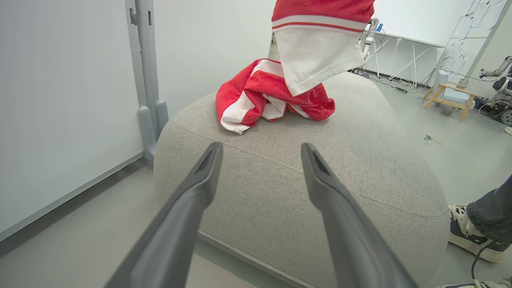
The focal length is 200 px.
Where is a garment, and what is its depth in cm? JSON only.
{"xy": [253, 97], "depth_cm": 32.2}
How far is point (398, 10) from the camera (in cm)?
280.9
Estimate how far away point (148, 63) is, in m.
0.573
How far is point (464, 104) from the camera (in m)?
2.021
